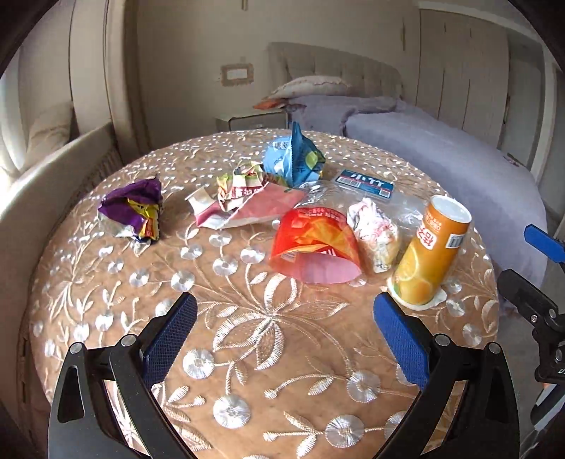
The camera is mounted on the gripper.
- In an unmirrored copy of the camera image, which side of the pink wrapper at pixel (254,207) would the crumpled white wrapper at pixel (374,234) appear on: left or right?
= right
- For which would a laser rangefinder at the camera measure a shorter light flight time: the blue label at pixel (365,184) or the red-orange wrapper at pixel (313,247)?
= the red-orange wrapper
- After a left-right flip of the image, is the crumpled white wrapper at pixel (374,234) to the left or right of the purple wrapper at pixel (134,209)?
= left
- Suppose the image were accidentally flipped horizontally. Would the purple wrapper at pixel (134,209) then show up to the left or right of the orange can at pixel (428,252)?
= right
